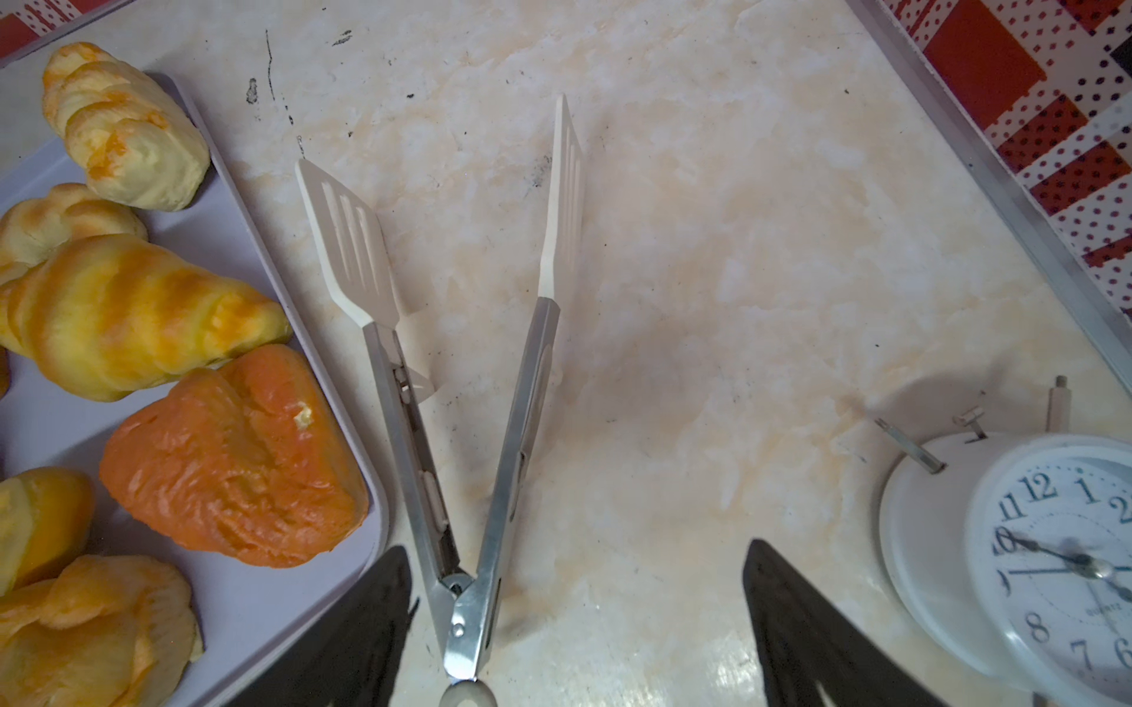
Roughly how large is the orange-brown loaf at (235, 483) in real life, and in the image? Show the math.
Physical size ≈ 9.4 cm
Opposite edges: (183, 379), (277, 566)
Apparent size = √((277 - 183)² + (566 - 379)²) = 209 px
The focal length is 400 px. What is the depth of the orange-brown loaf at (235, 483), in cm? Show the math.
Depth = focal length · physical size / apparent size = 400 · 9.4 / 209 = 18.0 cm
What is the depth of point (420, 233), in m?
0.239
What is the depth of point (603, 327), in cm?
20.9
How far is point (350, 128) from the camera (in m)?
0.264
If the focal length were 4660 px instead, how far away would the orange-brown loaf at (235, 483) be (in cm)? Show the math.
Depth = focal length · physical size / apparent size = 4660 · 9.4 / 209 = 209.6 cm
